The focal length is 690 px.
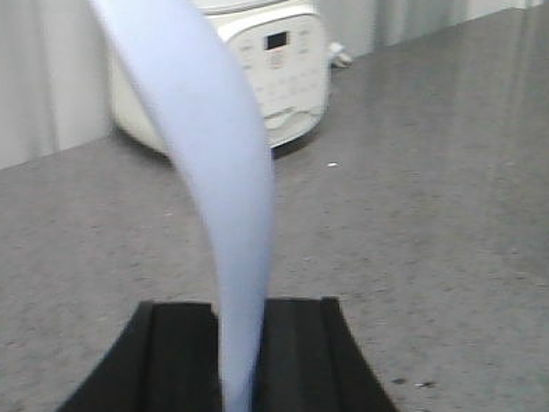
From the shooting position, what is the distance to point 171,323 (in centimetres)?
10.9

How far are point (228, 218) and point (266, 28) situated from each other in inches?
22.53

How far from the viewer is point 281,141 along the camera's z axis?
27.75 inches

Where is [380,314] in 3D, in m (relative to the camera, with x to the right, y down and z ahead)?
(0.077, 0.079, 0.513)

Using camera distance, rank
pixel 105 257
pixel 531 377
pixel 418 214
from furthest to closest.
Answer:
pixel 418 214, pixel 105 257, pixel 531 377

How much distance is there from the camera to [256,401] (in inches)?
3.61

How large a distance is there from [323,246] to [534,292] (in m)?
0.16

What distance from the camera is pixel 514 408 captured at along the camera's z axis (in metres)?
0.44

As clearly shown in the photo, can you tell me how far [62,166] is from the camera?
2.350 ft

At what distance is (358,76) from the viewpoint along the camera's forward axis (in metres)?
0.94

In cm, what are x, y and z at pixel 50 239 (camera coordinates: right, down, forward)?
(-19.5, 2.9, 59.9)

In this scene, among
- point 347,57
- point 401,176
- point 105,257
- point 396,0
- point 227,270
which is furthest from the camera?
point 396,0

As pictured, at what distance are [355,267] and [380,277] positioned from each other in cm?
2.2

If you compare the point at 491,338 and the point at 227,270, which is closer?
the point at 227,270

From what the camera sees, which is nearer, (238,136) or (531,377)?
(238,136)

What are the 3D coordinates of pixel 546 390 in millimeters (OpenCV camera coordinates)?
(171, 116, 455)

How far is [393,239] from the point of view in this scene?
597 millimetres

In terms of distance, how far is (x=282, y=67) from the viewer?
677mm

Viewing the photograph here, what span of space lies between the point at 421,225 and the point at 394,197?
0.170 feet

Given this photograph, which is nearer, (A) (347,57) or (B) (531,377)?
(B) (531,377)

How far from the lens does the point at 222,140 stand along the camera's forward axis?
99 mm

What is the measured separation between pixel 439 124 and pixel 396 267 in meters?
0.29

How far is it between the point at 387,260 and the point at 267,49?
23.3 cm
